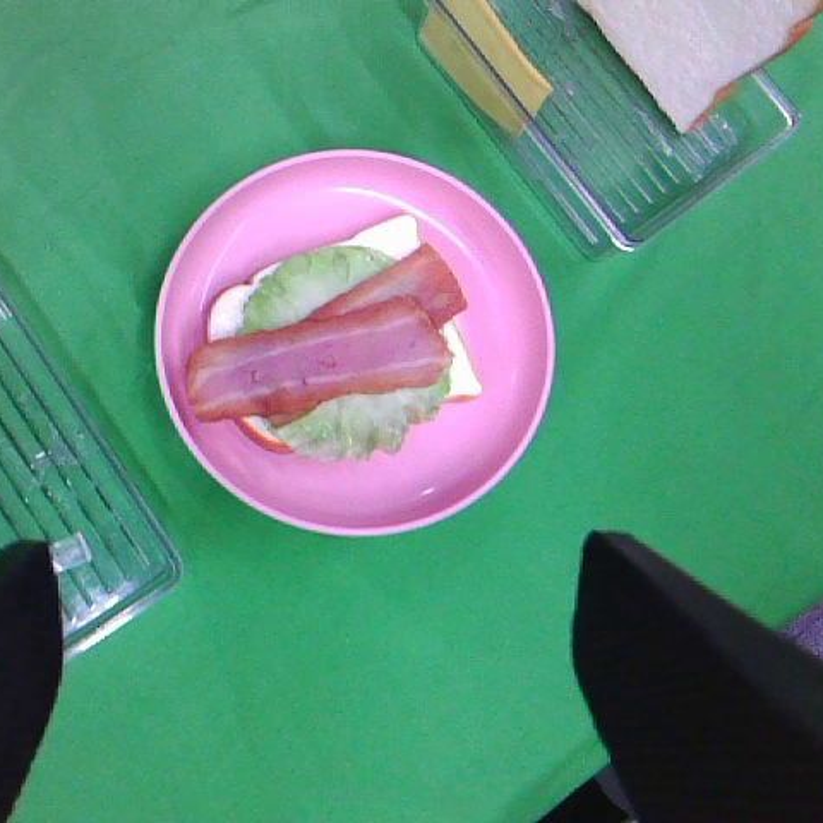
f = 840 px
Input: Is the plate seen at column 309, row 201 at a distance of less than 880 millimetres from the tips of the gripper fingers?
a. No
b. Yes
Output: b
